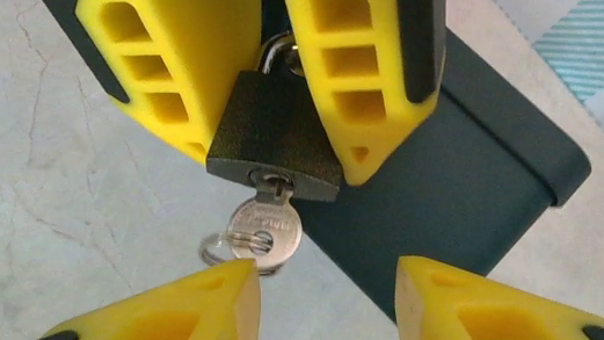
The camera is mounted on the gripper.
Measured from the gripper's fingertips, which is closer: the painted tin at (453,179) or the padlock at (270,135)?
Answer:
The padlock
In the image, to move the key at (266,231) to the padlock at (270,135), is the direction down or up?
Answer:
Up
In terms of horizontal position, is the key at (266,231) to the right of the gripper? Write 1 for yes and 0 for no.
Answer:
0
